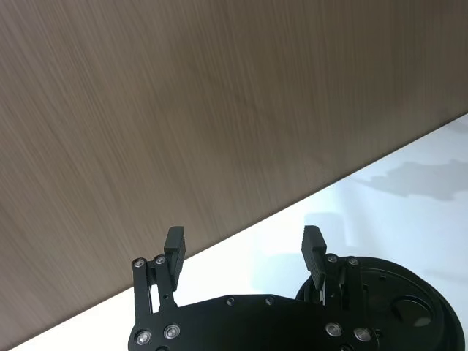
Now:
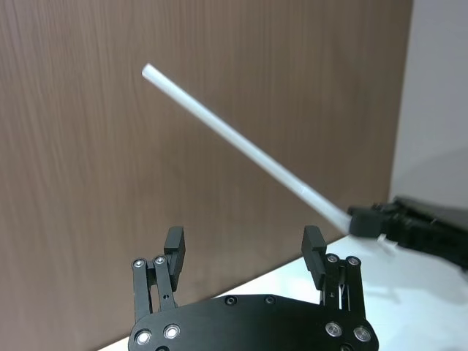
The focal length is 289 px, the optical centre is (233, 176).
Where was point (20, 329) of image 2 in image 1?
[81, 256]
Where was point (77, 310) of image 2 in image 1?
[129, 237]
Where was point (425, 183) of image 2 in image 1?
out of view
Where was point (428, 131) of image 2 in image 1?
out of view
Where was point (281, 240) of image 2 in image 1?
[343, 147]
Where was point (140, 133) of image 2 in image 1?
[141, 36]
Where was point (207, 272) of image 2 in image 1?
[258, 190]
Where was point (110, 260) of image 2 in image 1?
[147, 186]
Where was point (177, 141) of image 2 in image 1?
[188, 39]
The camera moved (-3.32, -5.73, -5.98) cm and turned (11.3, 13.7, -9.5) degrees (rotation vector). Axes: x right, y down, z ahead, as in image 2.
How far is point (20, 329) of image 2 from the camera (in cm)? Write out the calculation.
In image 1: (81, 256)
Lens distortion: small
Without the rotation = (81, 256) rotated by (-11.3, -13.7, 9.5) degrees = (-61, 303)
Parallax in x = -61 - 20 = -81 px
Pixels from centre = -61 - 233 = -294 px
Depth = (focal length * move right - pixels from centre * move ahead) / parallax = (289 * (-3.32) - (-294) * (-5.98)) / (-81) = (-959.48 - 1758.12) / (-81) = -2717.6 / (-81) = 33.6 cm
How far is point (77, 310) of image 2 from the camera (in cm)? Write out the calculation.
In image 1: (129, 237)
Lens distortion: small
Without the rotation = (129, 237) rotated by (-11.3, -13.7, 9.5) degrees = (15, 284)
Parallax in x = 15 - 77 = -62 px
Pixels from centre = 15 - 233 = -218 px
Depth = (focal length * move right - pixels from centre * move ahead) / parallax = (289 * (-3.32) - (-218) * (-5.98)) / (-62) = (-959.48 - 1303.64) / (-62) = -2263.12 / (-62) = 36.5 cm
